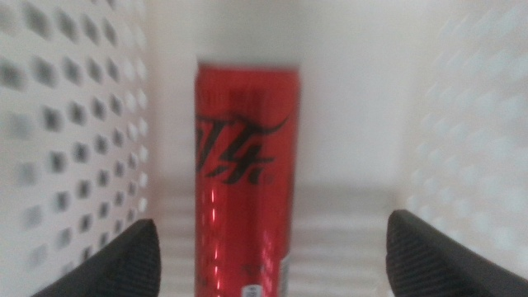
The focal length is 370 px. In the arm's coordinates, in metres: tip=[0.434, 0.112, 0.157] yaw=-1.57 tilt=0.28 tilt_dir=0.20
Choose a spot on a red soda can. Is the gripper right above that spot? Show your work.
Red soda can: pixel (246, 177)
Spot straight below the gripper: (282, 196)
Gap right in the image: about -0.016 m
Gap up in the image: about 0.011 m
Image right, in the arm's axes = (cos(yaw), sin(yaw)) = (cos(-1.57), sin(-1.57)) = (0.001, -1.000)
Image up, in the arm's axes = (-sin(yaw), cos(yaw)) = (1.000, 0.001)
Move = gap right * image right + gap up * image up = -0.016 * (0.001, -1.000) + 0.011 * (1.000, 0.001) = (0.011, 0.016) m
Goal = tip + move = (0.434, 0.112) + (0.011, 0.016) = (0.445, 0.128) m
Length of the move = sqrt(0.011^2 + 0.016^2) = 0.019 m
Lined up (within 0.02 m)? 0.019 < 0.02, so yes
